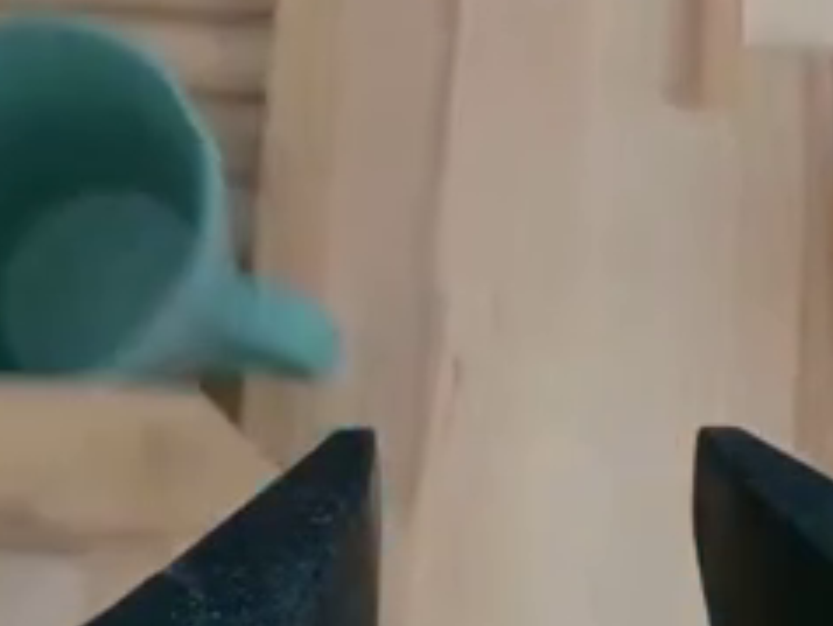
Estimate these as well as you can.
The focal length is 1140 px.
<question>51 millimetres wide hole, the handle seen at 285,340 pass or not
Write 1 for yes and 0 for no.</question>
<answer>1</answer>
<question>Of the handle seen at 285,340 and the green mug, which sits deeper in the scene?</question>
<answer>the green mug</answer>
